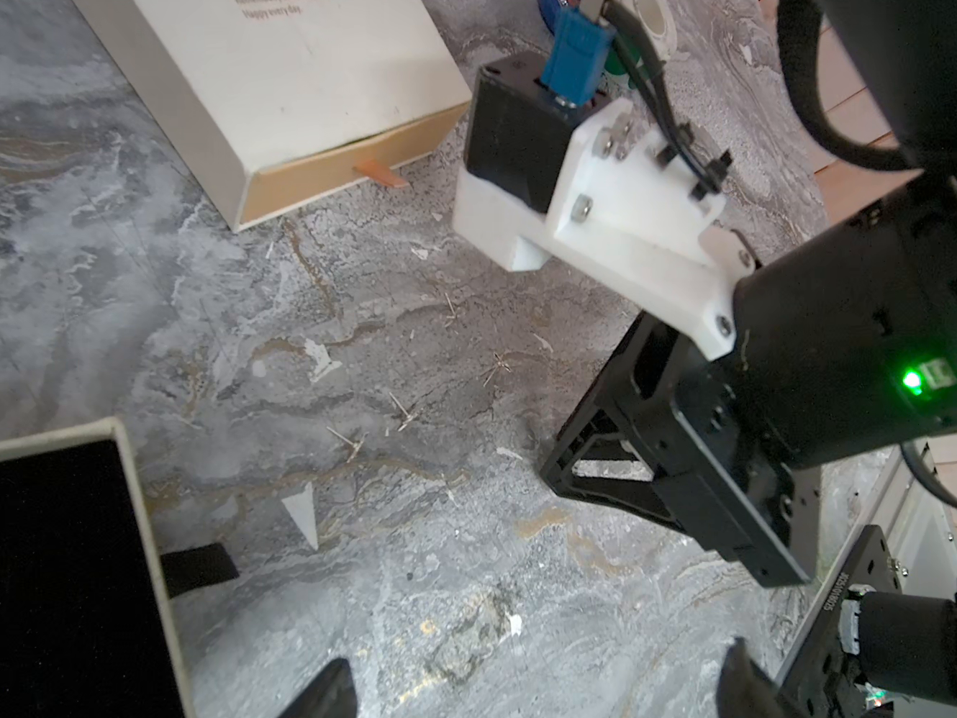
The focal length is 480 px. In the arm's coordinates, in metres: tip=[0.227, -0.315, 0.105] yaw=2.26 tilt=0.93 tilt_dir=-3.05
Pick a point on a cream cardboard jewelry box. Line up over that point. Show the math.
Cream cardboard jewelry box: pixel (283, 59)
Spot straight below the gripper: (378, 614)
Error right in the image ≈ -0.054 m
Error up in the image ≈ 0.148 m
Image right, in the arm's axes = (cos(yaw), sin(yaw)) = (cos(2.26), sin(2.26)) = (-0.636, 0.772)
Image up, in the arm's axes = (-sin(yaw), cos(yaw)) = (-0.772, -0.636)
Move = error right × image right + error up × image up = -0.054 × (-0.636, 0.772) + 0.148 × (-0.772, -0.636) = (-0.080, -0.136) m
Target = tip + move = (0.227, -0.315) + (-0.080, -0.136) = (0.147, -0.451) m
Length of the move = √((-0.080)² + (-0.136)²) = 0.158 m
Lined up before moving (within 0.02 m)? 0.158 ≥ 0.02, so no
